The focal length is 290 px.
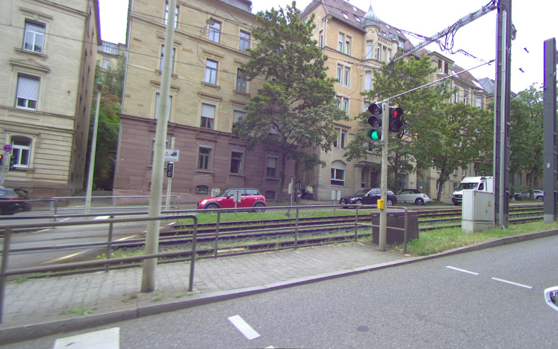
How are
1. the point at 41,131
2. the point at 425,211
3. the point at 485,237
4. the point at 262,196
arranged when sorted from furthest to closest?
the point at 41,131 > the point at 425,211 > the point at 262,196 > the point at 485,237

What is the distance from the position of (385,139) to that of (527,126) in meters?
46.3

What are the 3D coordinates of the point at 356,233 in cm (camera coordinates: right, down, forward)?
(217, 156, 821)

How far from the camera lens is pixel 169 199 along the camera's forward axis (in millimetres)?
21230

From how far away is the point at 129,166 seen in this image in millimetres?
20026

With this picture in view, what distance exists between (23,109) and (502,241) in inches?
942

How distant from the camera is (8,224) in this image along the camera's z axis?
384 inches

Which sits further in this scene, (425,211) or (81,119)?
(81,119)

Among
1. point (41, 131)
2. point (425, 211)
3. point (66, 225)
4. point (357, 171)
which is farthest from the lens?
point (357, 171)

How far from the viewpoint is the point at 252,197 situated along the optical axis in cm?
1496

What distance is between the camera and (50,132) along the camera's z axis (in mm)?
17843

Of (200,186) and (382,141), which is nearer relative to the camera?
(382,141)

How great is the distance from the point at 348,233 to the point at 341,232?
35cm

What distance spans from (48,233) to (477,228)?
12.1 m

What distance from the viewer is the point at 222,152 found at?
23436 millimetres

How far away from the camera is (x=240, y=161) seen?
79.6ft

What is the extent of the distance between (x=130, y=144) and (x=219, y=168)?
6612 millimetres

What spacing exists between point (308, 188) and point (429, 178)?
1895 cm

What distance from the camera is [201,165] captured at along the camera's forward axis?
90.8 feet

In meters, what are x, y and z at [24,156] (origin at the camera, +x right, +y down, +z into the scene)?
(-18.54, -1.38, 20.65)

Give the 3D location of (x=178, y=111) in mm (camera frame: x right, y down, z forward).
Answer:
(-7785, -4767, 21762)

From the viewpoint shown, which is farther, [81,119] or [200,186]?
[81,119]

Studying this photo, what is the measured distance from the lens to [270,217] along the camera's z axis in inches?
504
